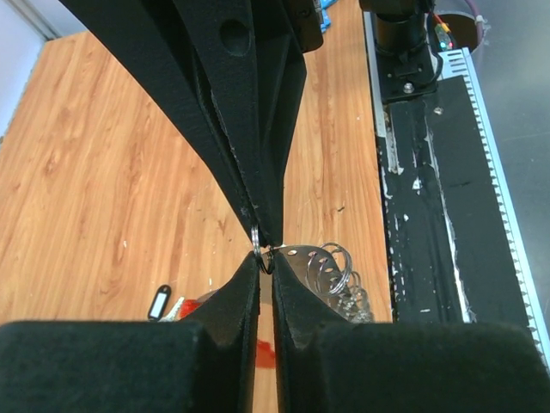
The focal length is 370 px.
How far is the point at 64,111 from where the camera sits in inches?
27.82

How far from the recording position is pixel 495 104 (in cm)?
45.4

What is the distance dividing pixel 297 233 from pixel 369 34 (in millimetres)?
334

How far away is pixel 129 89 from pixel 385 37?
453mm

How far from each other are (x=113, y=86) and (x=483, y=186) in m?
0.639

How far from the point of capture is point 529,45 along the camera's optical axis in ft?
1.566

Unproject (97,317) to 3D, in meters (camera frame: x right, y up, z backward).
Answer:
(-0.235, -0.146, -0.481)

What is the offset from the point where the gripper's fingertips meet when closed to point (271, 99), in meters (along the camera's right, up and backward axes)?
(0.003, 0.057, 0.020)

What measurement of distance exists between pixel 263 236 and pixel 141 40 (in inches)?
3.01

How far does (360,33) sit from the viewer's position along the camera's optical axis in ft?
1.878

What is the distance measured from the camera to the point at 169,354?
0.107 feet

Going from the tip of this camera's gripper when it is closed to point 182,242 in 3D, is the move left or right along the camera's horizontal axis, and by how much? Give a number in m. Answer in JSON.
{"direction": "left", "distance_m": 0.120}

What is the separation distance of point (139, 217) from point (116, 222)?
0.039 m

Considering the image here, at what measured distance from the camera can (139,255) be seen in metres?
0.506

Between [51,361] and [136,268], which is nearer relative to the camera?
[51,361]

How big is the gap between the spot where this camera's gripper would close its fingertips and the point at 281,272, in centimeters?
3.2

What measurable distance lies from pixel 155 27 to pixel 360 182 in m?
0.390

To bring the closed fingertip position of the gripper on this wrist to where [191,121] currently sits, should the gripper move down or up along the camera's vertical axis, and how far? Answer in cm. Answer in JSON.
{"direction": "up", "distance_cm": 4.6}

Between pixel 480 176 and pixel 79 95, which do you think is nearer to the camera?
pixel 480 176

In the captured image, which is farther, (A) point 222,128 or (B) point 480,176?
(B) point 480,176

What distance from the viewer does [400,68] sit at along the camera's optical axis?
501mm

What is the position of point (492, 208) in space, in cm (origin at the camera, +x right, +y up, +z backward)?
(23.3, -0.3, -40.0)

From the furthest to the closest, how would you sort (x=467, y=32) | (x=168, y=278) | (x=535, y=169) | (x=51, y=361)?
(x=467, y=32) → (x=168, y=278) → (x=535, y=169) → (x=51, y=361)

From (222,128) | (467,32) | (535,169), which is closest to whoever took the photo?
(222,128)

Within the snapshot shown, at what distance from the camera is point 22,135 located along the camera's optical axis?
713 mm

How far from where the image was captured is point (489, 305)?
0.359 metres

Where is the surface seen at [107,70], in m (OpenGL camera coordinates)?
(-0.331, 0.267, -0.723)
